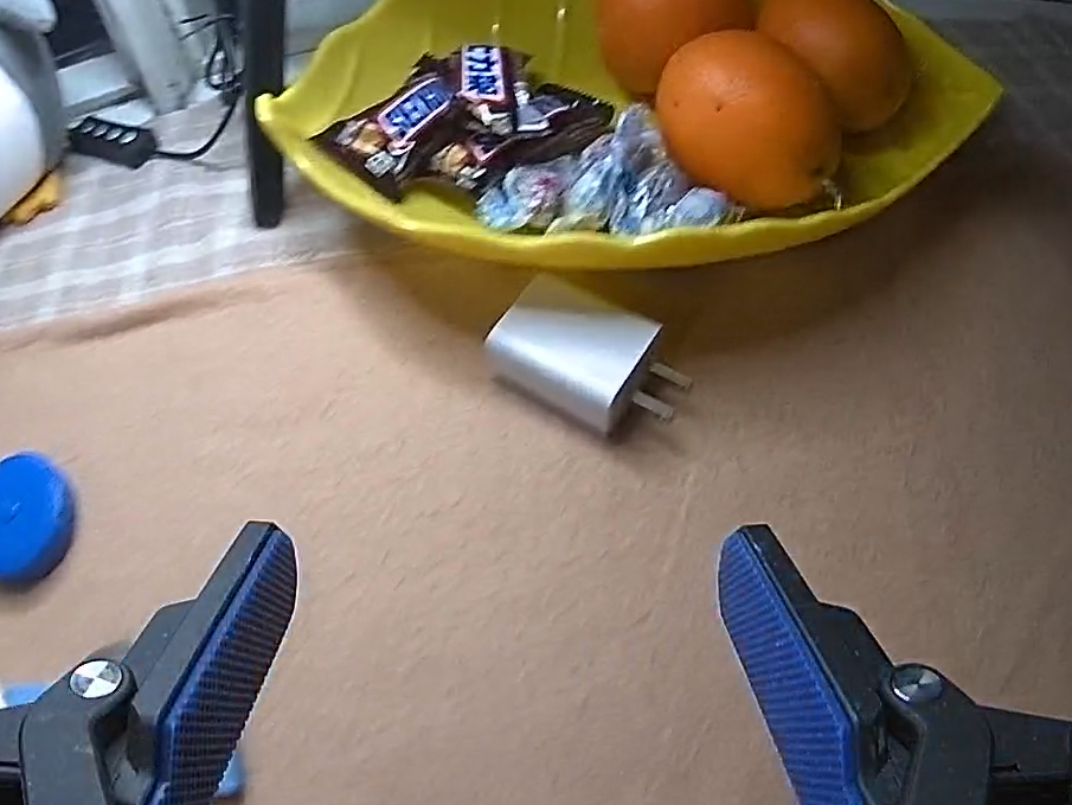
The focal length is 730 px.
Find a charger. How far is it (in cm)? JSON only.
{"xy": [576, 356], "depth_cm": 22.5}
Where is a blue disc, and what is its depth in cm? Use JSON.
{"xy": [19, 518], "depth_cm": 21.6}
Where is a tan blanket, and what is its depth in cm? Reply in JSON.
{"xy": [621, 528], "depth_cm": 21.5}
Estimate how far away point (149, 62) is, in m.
0.349
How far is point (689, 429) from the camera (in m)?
0.231
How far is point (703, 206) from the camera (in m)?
0.242
